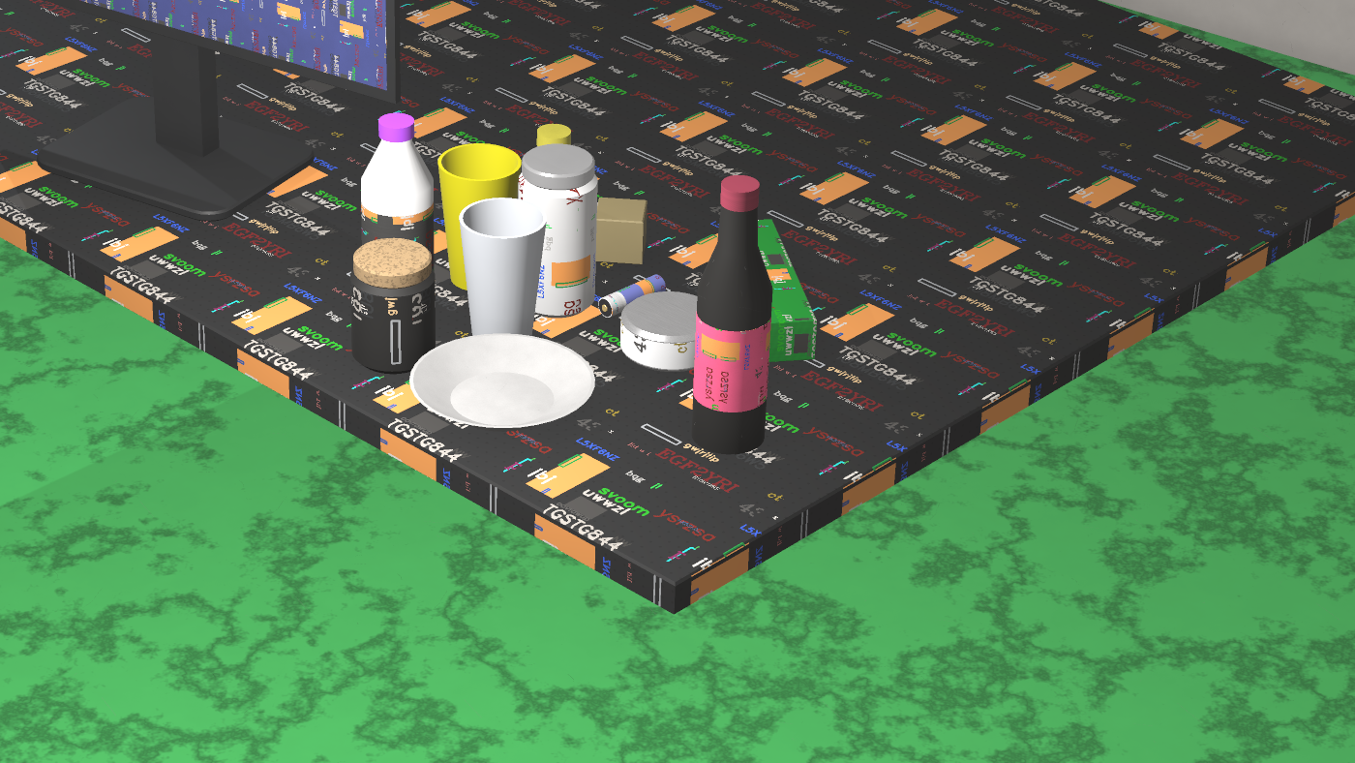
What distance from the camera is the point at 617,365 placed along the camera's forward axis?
274.4 cm

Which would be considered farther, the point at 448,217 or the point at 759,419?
the point at 448,217

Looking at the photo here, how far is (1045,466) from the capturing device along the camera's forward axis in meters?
3.950

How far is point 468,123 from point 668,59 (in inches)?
9.85

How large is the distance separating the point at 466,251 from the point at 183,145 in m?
0.438

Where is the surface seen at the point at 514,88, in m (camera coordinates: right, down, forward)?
(-0.161, -0.289, 3.202)

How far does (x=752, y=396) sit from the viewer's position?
260.5 centimetres

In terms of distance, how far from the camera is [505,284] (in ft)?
8.934

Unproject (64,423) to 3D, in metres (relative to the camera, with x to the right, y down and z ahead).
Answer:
(-0.749, 0.051, 3.957)

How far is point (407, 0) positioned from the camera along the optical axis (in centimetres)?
337.6

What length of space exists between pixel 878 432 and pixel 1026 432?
1378mm

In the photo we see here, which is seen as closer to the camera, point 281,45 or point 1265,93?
point 281,45

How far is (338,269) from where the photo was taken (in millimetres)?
2872

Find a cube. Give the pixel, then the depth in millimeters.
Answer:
(620, 230), 2881 millimeters

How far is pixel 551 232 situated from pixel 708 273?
0.240 meters

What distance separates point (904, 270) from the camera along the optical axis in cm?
290.6

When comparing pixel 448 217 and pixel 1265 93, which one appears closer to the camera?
pixel 448 217

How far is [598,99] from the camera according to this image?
318.8 centimetres

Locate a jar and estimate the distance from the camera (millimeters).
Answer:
(567, 226), 2759 millimeters
